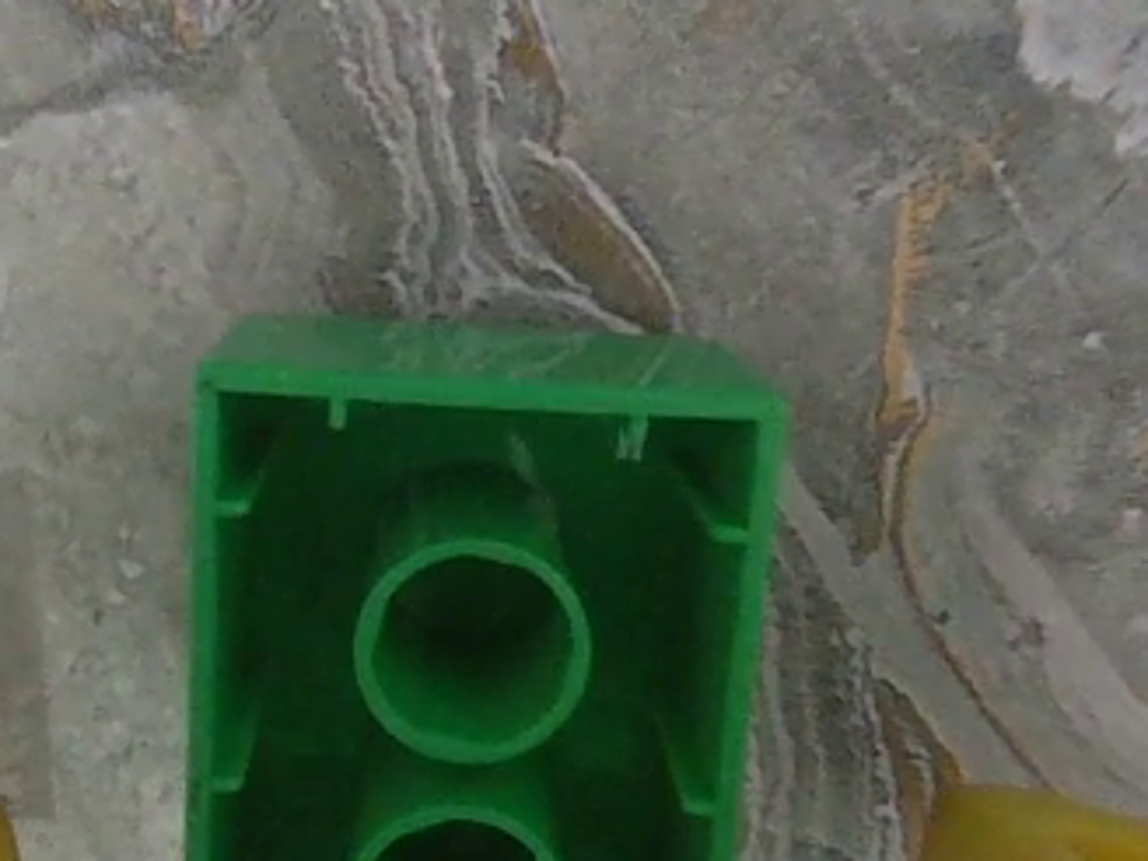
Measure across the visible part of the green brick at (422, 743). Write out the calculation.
True span ≈ 3.0 cm
Edge pixels: (190, 734), (739, 757)
Span in the image = √((739 − 190)² + (757 − 734)²) = 549 px
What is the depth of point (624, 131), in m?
0.093
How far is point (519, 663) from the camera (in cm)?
8.4
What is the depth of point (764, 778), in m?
0.102
